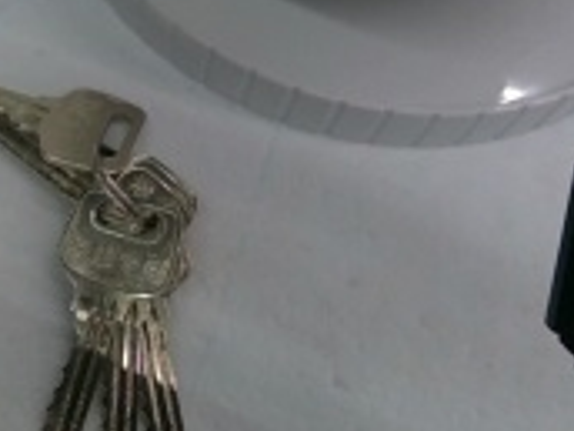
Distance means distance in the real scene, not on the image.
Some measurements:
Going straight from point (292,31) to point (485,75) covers 4.4 cm.
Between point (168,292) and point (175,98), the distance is 4.8 cm.
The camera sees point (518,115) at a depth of 17.4 cm.
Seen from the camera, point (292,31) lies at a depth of 16.3 cm.
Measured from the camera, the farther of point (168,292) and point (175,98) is point (175,98).
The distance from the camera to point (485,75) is 17.1 cm.
